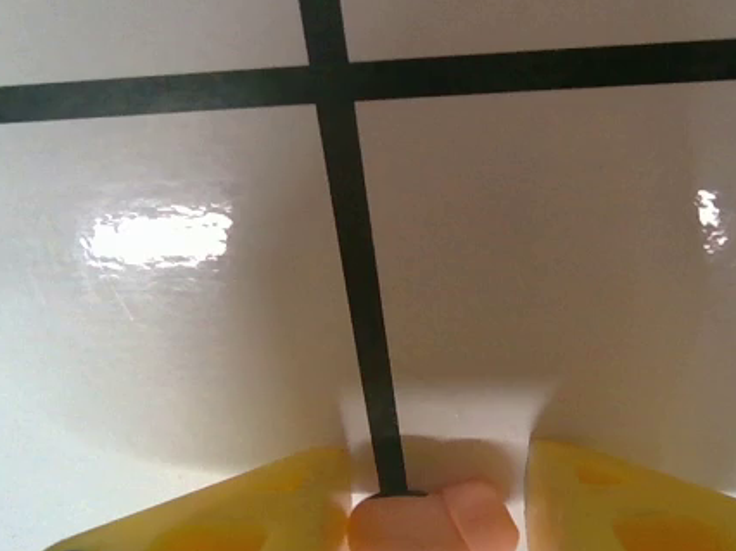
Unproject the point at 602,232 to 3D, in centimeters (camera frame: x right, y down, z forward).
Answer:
(2.6, -0.5, 7.3)

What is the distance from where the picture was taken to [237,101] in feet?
0.229

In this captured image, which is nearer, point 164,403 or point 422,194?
point 422,194

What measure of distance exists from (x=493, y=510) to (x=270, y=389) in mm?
35

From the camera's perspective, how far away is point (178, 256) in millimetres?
82

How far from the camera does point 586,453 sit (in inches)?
3.27

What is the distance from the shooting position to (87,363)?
0.093 metres

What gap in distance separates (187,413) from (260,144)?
4.3 centimetres

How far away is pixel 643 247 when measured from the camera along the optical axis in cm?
7.3

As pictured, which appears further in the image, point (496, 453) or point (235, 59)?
point (496, 453)

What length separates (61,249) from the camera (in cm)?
8.3

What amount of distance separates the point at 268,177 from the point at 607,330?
0.043 metres

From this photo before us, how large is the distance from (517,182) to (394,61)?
1.8cm

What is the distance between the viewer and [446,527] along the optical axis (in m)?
0.094

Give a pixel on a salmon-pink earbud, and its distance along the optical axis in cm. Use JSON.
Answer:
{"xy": [424, 548], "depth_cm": 9.3}

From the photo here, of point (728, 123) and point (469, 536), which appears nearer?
point (728, 123)

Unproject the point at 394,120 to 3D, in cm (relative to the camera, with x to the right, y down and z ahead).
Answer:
(0.3, -1.6, 6.9)

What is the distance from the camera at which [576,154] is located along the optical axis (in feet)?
0.223
